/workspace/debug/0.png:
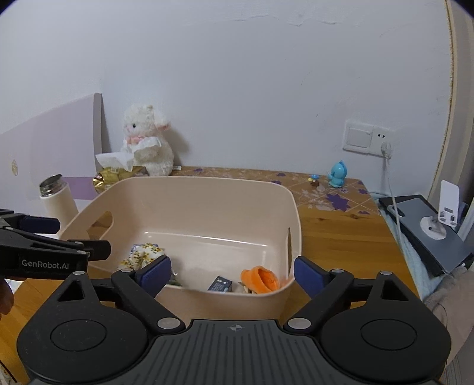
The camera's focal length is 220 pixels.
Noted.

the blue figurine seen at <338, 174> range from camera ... 0.517 m
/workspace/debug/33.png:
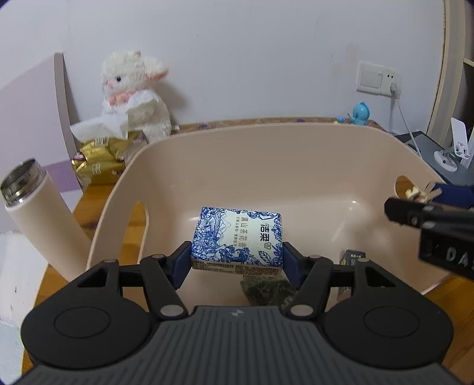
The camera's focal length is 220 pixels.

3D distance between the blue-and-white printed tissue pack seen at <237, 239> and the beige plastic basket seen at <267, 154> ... 0.126 m
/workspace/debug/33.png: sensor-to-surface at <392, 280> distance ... 0.068 m
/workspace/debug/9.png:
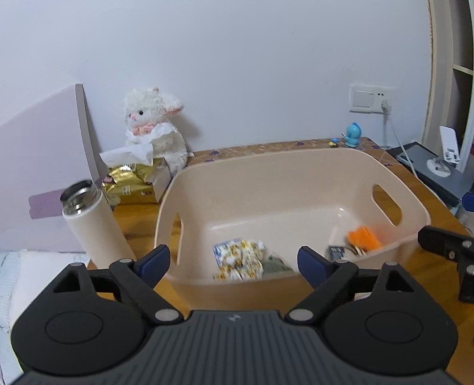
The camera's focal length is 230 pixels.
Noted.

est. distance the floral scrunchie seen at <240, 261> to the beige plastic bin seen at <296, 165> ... 0.158 m
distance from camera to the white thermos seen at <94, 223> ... 0.230 m
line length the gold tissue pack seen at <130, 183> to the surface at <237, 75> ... 0.361 m
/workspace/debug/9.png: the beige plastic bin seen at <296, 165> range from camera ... 0.325 m
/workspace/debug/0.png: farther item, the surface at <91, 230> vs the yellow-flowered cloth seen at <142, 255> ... the surface at <91, 230>
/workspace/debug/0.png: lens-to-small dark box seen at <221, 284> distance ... 0.270 m
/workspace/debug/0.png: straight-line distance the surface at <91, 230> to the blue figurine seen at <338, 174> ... 0.597 m
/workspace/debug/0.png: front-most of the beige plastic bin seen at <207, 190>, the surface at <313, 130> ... the beige plastic bin seen at <207, 190>
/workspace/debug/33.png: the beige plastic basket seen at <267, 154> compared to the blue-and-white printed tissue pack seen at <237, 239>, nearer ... the blue-and-white printed tissue pack
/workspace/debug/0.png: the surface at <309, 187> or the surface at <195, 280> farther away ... the surface at <309, 187>
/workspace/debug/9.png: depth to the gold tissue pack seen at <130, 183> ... 0.429 m
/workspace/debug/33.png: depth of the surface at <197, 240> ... 0.138 m
